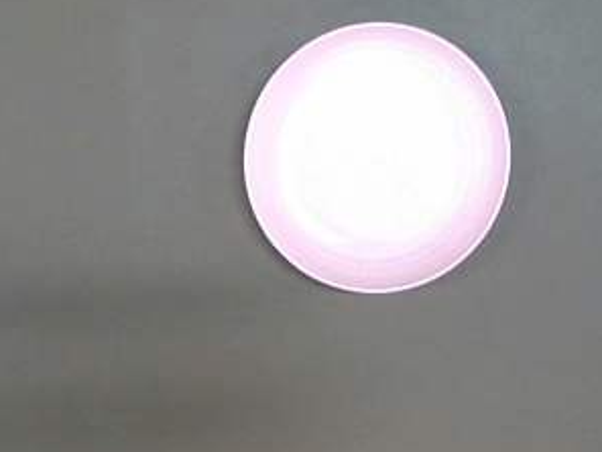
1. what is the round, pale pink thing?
it looks like a plate.
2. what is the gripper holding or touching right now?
no gripper is visible in the photo, and nothing is seen being held.
3. Work out how far the pale pink plate at pixel (379, 155) is from the camera's viewpoint. Use centimetres. A rough figure will do. Leave out the unit.
61
4. The point at (78, 72) and the point at (371, 267): distance in centimetres? A rough figure will do. Leave out the unit.
27
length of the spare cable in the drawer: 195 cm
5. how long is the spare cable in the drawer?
the spare cable is 195 cm long.
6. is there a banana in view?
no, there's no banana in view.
